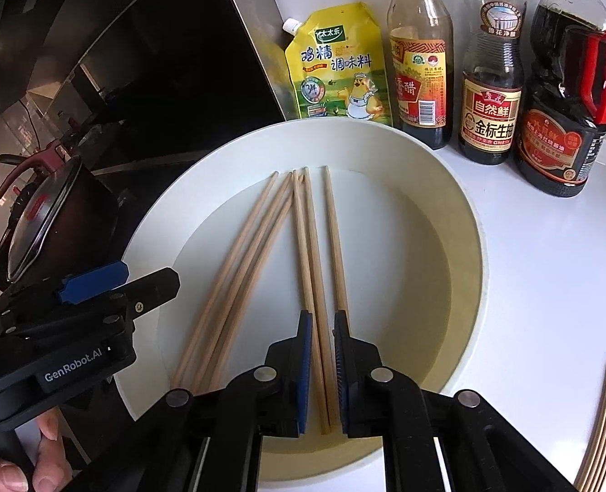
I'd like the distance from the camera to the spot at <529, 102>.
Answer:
6.9 in
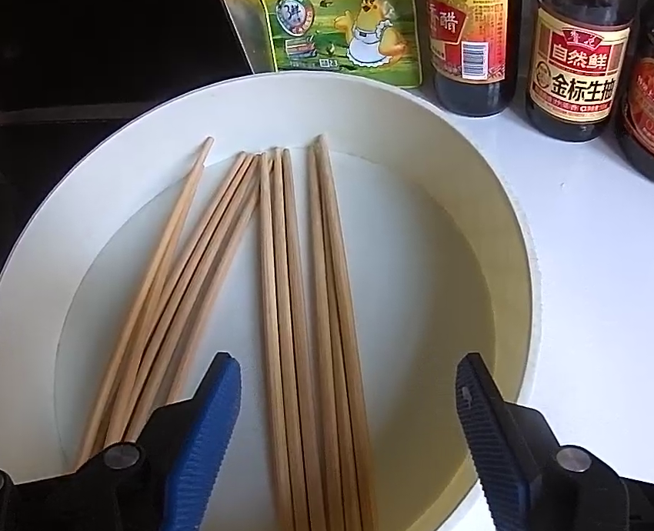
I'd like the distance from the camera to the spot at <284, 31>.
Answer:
13.9 in
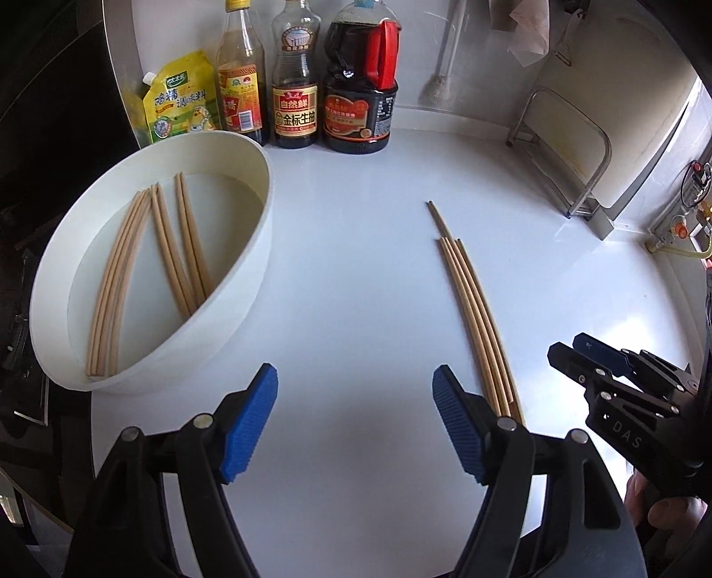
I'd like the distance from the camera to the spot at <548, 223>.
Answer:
12.9 in
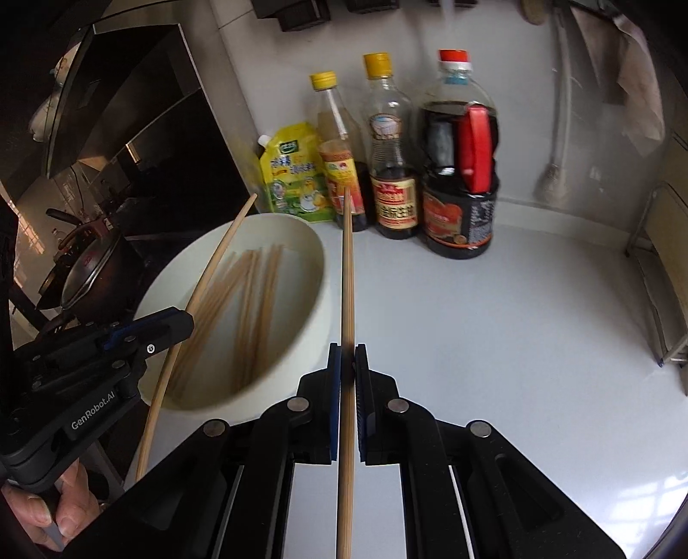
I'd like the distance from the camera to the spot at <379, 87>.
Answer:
9.1 in
